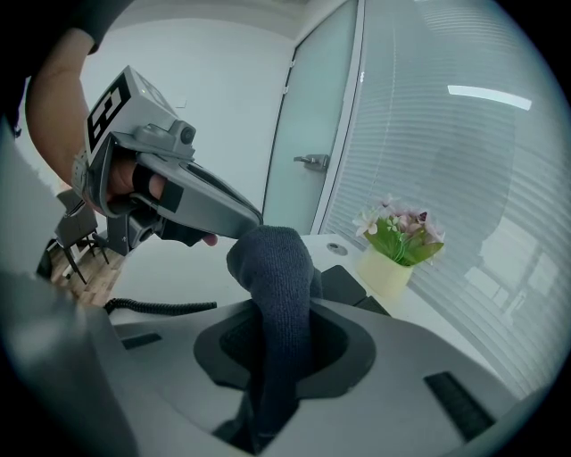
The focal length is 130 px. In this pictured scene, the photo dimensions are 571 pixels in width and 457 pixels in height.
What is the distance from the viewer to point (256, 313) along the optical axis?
76mm

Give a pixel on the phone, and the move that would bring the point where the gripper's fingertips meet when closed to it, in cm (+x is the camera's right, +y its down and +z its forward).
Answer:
(343, 283), offset (6.4, 0.2, 1.5)

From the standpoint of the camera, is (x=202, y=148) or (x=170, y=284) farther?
(x=202, y=148)

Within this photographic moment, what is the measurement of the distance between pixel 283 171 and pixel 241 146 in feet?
1.699

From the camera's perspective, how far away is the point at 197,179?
0.083 m

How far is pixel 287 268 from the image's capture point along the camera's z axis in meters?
0.082

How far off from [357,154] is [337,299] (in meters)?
0.518

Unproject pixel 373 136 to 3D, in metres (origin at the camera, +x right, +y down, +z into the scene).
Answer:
(0.300, -0.317, 0.363)

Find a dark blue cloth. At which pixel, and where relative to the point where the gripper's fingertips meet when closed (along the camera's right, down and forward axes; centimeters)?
(277, 268), offset (0.2, -2.9, -2.6)

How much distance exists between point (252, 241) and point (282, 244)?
0.022 meters

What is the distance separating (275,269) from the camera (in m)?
0.080

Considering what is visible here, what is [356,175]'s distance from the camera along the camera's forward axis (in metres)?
0.447

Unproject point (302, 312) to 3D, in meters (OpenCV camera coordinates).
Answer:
(0.010, 0.053, 0.076)

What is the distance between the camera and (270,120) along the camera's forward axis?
1073mm

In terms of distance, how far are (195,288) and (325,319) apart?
19.7 cm

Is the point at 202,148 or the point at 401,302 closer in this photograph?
the point at 401,302

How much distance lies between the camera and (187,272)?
0.196 metres

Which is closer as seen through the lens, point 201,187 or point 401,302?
point 201,187

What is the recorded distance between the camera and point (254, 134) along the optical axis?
109.1cm
